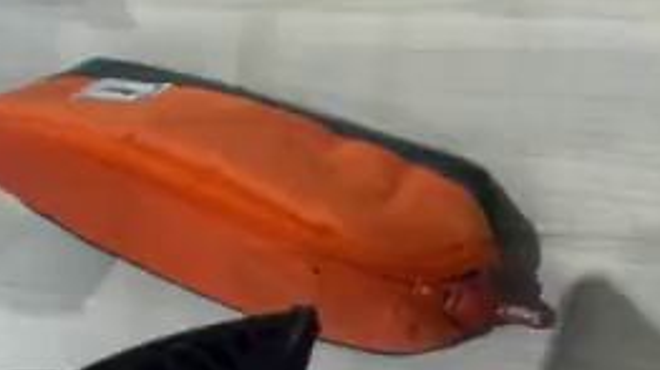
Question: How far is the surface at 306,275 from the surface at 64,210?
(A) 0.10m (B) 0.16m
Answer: A

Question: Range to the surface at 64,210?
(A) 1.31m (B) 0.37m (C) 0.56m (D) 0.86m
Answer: B

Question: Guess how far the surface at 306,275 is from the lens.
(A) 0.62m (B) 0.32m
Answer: B

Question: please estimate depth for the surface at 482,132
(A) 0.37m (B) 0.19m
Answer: A

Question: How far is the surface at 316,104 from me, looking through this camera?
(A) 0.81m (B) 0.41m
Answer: B

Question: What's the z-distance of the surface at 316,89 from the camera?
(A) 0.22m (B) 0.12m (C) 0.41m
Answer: C

